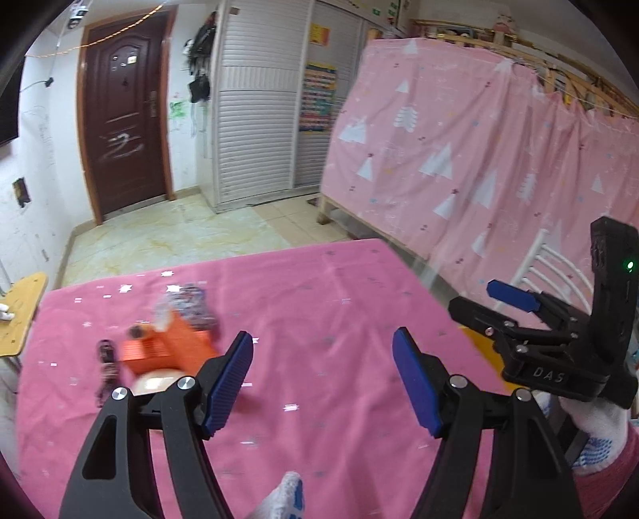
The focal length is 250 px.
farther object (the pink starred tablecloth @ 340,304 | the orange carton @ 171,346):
the pink starred tablecloth
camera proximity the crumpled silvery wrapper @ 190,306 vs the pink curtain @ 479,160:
the crumpled silvery wrapper
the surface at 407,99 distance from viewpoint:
111.4 cm
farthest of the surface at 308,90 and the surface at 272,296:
the surface at 308,90
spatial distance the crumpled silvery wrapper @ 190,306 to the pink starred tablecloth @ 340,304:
16.6 cm
